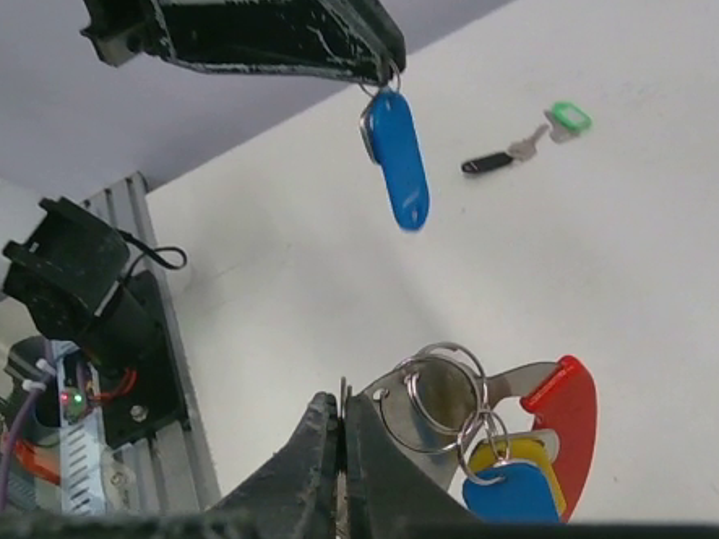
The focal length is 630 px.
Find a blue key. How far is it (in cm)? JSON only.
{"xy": [395, 153], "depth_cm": 20.4}
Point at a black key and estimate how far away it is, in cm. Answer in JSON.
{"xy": [490, 161], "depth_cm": 56.6}
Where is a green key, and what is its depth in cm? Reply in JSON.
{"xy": [568, 114], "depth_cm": 57.5}
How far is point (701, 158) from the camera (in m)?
0.496
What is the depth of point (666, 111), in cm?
54.3
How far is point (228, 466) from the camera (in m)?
0.457
